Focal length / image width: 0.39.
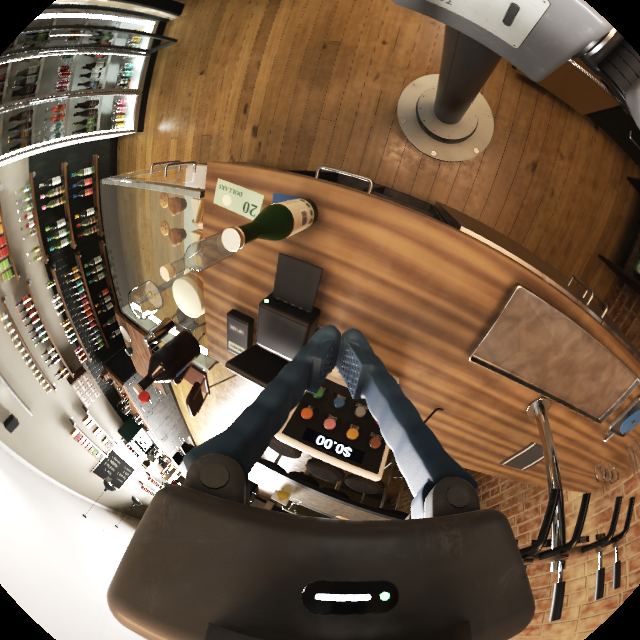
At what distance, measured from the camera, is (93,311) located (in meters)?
2.329

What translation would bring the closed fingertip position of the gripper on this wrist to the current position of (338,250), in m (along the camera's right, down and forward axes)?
(0.024, -0.158, 0.312)

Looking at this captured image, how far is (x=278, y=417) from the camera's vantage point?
0.102 meters

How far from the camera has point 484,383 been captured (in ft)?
1.667

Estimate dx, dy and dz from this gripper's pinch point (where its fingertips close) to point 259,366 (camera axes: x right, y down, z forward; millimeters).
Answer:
(-142, 80, 340)

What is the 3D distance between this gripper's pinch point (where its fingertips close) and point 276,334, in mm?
407

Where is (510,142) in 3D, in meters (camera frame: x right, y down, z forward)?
(1.046, -0.974, 0.837)

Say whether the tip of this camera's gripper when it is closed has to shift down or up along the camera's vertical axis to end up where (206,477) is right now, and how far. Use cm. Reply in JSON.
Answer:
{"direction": "down", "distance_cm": 2.7}

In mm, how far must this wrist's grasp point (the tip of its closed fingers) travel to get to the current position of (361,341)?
24

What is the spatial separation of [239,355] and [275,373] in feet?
0.298

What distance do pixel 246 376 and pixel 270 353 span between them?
118 mm

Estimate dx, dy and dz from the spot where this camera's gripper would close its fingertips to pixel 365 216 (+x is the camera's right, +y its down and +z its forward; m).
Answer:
(0.071, -0.211, 0.257)

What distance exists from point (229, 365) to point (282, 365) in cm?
12.4

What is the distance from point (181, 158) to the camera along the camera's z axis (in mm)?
1604

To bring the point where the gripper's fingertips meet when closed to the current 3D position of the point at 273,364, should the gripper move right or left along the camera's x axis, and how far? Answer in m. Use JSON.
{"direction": "left", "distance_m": 0.117}

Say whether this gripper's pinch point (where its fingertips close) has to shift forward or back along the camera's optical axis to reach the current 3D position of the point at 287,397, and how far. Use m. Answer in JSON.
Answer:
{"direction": "back", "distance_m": 0.069}

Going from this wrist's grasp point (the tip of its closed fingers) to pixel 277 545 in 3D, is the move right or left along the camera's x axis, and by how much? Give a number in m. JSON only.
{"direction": "left", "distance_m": 0.022}

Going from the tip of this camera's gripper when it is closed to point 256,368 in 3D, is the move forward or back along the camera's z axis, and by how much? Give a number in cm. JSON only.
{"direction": "forward", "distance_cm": 32.9}

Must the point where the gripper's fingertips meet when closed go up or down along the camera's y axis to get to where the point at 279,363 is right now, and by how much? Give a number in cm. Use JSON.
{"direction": "down", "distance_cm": 8.0}

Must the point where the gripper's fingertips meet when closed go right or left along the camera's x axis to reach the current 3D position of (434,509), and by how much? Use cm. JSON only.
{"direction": "right", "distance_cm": 2.1}
